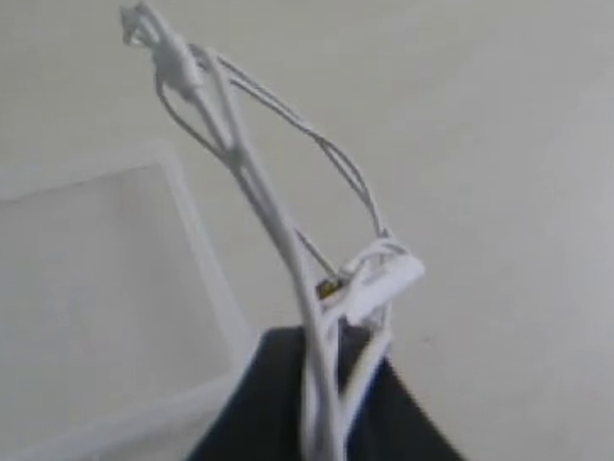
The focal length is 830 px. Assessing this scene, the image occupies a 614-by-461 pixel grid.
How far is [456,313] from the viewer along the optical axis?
0.312 meters

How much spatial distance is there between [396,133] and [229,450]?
10.68 inches

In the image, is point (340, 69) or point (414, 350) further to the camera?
point (340, 69)

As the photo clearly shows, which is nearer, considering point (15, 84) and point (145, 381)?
point (145, 381)

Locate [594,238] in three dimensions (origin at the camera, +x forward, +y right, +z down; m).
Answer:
(0.346, 0.119, 0.003)

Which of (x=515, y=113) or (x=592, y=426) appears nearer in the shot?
(x=592, y=426)

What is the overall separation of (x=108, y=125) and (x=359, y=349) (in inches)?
8.91

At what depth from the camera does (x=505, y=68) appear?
1.249 feet

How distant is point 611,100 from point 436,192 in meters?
0.114

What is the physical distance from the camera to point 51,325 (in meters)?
0.271

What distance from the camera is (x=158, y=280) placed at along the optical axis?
0.942 ft

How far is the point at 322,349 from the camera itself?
0.108 metres

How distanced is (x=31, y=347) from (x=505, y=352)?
0.166m

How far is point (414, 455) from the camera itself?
8.4cm

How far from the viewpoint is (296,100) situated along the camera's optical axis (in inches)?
13.43

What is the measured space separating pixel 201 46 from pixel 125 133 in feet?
0.180

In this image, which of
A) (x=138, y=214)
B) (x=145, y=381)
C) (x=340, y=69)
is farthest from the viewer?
(x=340, y=69)

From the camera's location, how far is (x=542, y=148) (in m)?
0.363

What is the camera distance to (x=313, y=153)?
33.0cm

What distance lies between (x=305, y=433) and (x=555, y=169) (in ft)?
0.953

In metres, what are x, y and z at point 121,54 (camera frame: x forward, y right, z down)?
(0.329, -0.075, -0.071)

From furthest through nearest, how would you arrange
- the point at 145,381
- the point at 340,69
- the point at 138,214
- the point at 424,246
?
1. the point at 340,69
2. the point at 424,246
3. the point at 138,214
4. the point at 145,381

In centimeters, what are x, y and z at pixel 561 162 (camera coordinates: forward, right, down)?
(36.1, 11.1, -3.0)
